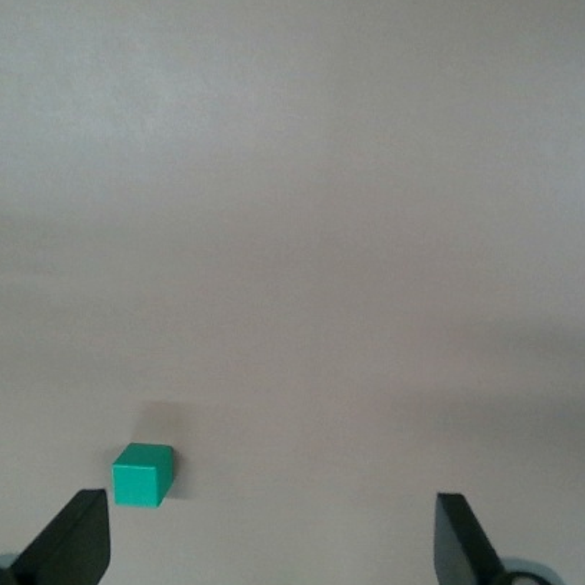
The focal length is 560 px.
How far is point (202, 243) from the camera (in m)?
0.57
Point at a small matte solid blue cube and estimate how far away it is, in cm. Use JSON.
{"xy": [144, 468], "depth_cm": 58.0}
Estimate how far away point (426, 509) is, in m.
0.62
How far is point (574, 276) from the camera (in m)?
0.56
